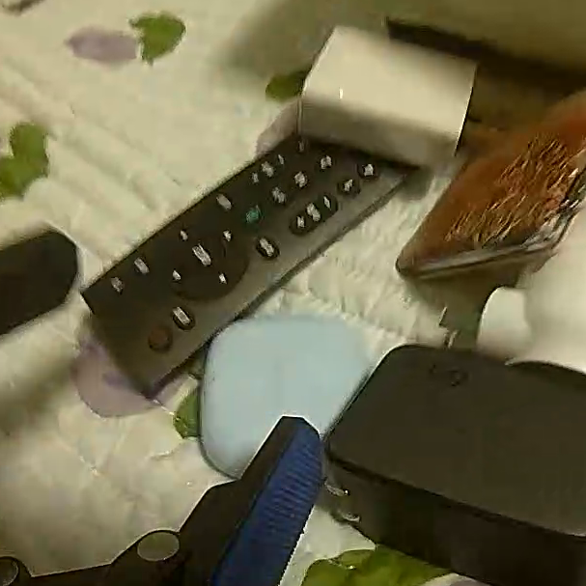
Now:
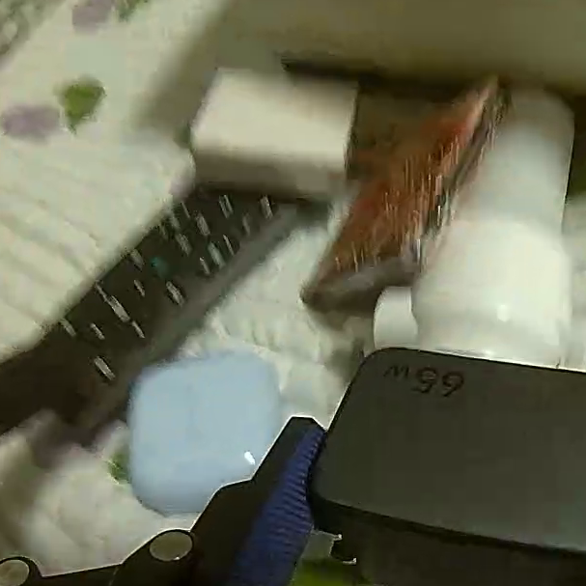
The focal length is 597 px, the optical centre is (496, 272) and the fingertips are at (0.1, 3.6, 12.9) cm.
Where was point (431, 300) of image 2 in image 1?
[543, 292]
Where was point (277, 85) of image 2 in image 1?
[389, 49]
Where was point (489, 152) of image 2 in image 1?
out of view
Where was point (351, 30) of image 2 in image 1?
[473, 6]
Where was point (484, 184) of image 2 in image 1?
out of view
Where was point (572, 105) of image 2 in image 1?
out of view
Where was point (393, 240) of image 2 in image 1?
[522, 228]
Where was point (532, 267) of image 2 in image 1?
out of view
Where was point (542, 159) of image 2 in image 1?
out of view
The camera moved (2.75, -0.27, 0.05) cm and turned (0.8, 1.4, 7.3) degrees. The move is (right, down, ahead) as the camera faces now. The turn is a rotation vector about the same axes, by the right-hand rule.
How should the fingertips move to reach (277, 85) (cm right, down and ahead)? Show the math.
Same point in image 1: (389, 49)
Lens distortion: too large to triangulate
Estimated depth ≈ 19.2 cm
Right of the camera ≈ -7.7 cm
Down from the camera ≈ -6.5 cm
From the fingertips = (right, down, depth) − fingertips = (-7.7, -6.5, 19.2) − (0.1, 3.6, 12.9) = (-7.8, -10.1, 6.3) cm
Between the fingers? no
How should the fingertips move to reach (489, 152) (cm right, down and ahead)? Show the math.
Same point in image 1: out of view, so can't triangulate
Estimated depth ≈ 16.6 cm
Right of the camera = (x − centre x) × depth ÷ focal length = (489 − 496) × 16.6 ÷ 597 = -0.2 cm
Down from the camera = (y − centre y) × depth ÷ focal length = (152 − 272) × 16.6 ÷ 597 = -3.3 cm
From the fingertips = (right, down, depth) − fingertips = (-0.2, -3.3, 16.6) − (0.1, 3.6, 12.9) = (-0.3, -6.9, 3.7) cm
Between the fingers? no
